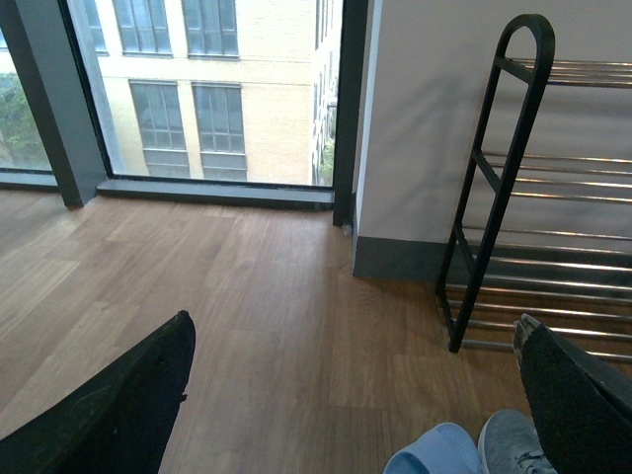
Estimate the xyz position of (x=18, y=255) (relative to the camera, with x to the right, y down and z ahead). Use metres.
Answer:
(-0.733, 0.031, 0.962)

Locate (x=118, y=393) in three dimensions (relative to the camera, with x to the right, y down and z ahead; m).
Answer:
(-0.035, 0.027, 0.069)

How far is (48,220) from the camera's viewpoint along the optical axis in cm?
109.5

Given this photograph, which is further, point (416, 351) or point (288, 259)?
point (288, 259)

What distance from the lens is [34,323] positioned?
790mm

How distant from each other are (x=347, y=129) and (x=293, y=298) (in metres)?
0.440

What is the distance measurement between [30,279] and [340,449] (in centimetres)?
78.8

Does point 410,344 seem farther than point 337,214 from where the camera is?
No

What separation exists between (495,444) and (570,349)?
1.796 feet

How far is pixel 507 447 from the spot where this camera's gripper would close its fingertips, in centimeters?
55.4

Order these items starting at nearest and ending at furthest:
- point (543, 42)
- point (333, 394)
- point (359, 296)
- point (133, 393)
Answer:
1. point (133, 393)
2. point (543, 42)
3. point (333, 394)
4. point (359, 296)

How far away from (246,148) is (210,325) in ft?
2.128

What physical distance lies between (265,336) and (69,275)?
51.4 cm

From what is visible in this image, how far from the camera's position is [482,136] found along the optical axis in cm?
66.7

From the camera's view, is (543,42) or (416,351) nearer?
(543,42)

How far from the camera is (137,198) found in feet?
4.028

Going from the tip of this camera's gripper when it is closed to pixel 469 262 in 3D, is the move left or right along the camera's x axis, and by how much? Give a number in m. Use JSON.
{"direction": "right", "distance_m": 0.248}

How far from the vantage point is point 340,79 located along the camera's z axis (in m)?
0.919

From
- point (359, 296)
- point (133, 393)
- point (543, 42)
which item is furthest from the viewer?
point (359, 296)

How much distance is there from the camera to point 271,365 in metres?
0.705

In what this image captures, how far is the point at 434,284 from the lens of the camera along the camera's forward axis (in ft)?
3.067

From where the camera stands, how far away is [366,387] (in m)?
0.674

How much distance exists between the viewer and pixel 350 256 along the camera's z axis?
3.314 ft

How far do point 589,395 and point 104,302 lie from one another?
0.934 m

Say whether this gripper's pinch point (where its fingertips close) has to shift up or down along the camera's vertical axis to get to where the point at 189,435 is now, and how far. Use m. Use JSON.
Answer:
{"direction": "down", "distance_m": 0.271}

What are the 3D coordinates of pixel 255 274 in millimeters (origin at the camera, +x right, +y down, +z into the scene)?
(-141, 74, 927)

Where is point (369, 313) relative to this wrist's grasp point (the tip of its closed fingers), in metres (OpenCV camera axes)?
(0.105, 0.128, 0.730)
